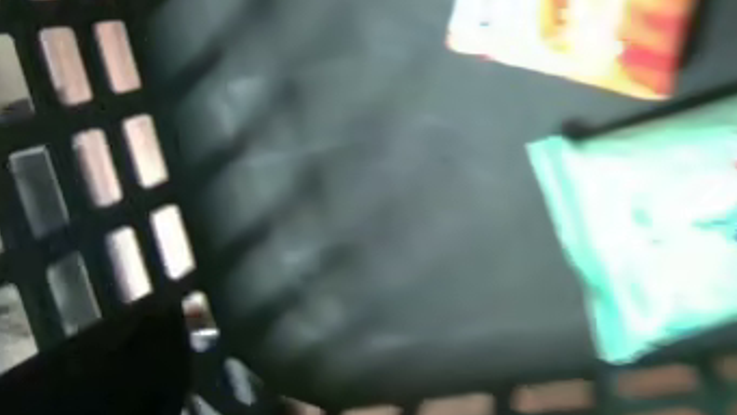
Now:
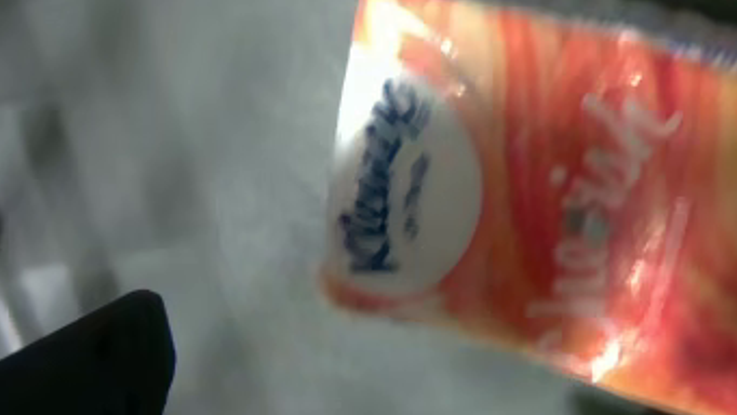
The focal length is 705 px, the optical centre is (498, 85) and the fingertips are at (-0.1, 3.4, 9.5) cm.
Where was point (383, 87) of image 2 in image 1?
out of view
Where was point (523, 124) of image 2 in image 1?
out of view
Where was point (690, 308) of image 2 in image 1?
[624, 32]
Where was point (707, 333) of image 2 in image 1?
[632, 44]
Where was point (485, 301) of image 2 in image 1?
[535, 37]
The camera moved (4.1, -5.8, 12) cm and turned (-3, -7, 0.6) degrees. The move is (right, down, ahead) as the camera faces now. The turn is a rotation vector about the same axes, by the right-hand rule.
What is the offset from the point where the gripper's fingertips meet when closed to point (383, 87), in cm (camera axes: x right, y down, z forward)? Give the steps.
In image 1: out of view, so can't triangulate
Estimated depth ≈ 9.8 cm
Right of the camera = (x - centre x) × depth / focal length = (383 - 498) × 9.8 / 705 = -1.6 cm
Down from the camera = (y - centre y) × depth / focal length = (87 - 85) × 9.8 / 705 = 0.0 cm
From the fingertips = (right, down, depth) - fingertips = (-1.6, 0.0, 9.8) - (-0.1, 3.4, 9.5) = (-1.5, -3.4, 0.3) cm
Would closing now pinch that exact spot? no
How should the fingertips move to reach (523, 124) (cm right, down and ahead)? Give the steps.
In image 1: out of view, so can't triangulate
Estimated depth ≈ 9.4 cm
Right of the camera = (x - centre x) × depth / focal length = (523 - 498) × 9.4 / 705 = 0.3 cm
Down from the camera = (y - centre y) × depth / focal length = (124 - 85) × 9.4 / 705 = 0.5 cm
From the fingertips = (right, down, depth) - fingertips = (0.3, 0.5, 9.4) - (-0.1, 3.4, 9.5) = (0.4, -2.9, -0.1) cm
Would closing now pinch that exact spot? no
